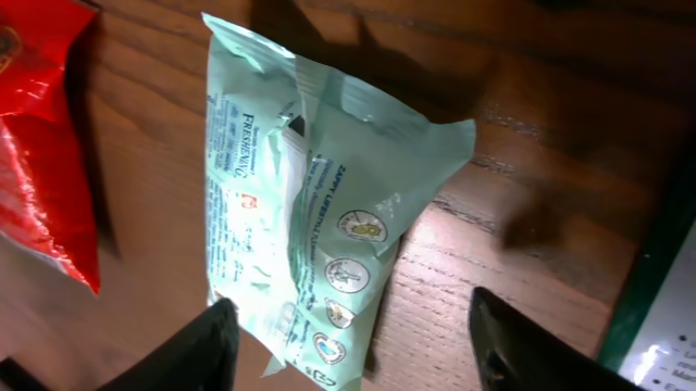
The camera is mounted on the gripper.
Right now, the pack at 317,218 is 3 cm from the gripper tips.
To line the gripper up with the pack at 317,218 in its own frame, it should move 1 cm left and 3 cm up.
